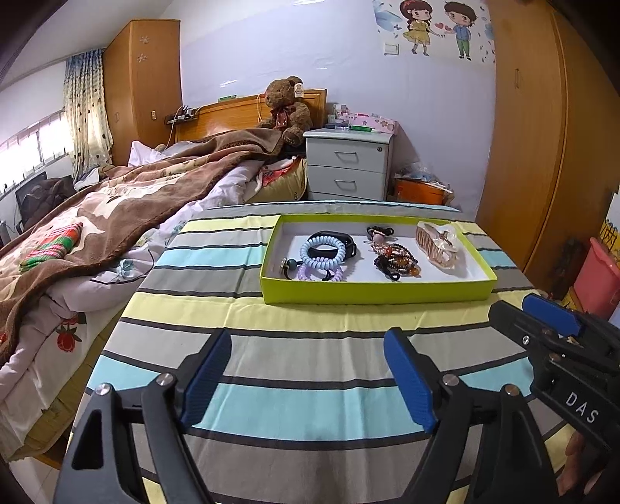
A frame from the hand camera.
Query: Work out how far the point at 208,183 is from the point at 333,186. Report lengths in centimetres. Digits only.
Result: 59.2
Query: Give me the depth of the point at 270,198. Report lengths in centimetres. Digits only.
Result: 95.4
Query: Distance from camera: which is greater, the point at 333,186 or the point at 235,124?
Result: point at 235,124
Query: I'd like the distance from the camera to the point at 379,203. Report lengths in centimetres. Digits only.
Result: 45.6
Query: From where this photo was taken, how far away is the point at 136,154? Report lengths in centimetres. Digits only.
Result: 142.5
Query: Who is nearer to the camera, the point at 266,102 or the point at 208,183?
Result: point at 208,183
